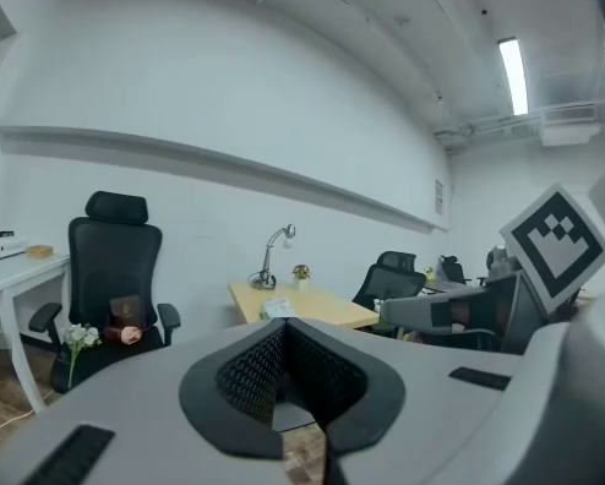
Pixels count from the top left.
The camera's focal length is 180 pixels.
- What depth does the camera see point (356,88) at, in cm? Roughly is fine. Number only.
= 154
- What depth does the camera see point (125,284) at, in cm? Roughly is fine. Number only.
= 73
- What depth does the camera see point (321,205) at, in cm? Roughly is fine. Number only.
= 158
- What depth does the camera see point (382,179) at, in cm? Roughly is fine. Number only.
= 181
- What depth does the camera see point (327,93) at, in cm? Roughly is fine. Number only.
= 134
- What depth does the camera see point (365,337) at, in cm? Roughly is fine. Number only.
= 8
